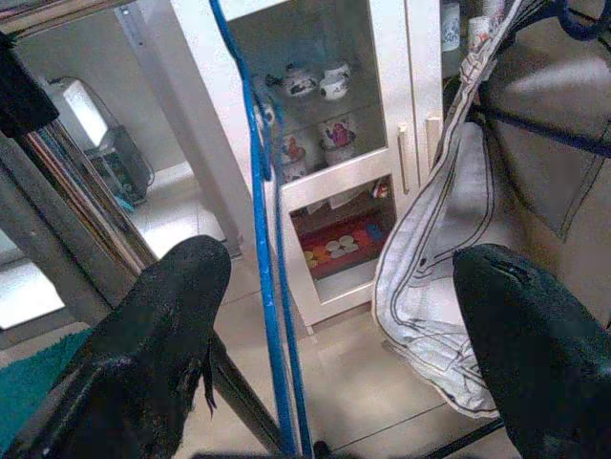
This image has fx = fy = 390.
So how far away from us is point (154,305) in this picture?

I'd estimate 2.6 in.

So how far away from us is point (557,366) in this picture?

I'd estimate 2.5 in.

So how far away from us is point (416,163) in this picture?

I'd estimate 31.1 in.

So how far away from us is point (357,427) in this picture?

I'd estimate 32.9 in.

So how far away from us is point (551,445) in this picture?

I'd estimate 2.6 in.

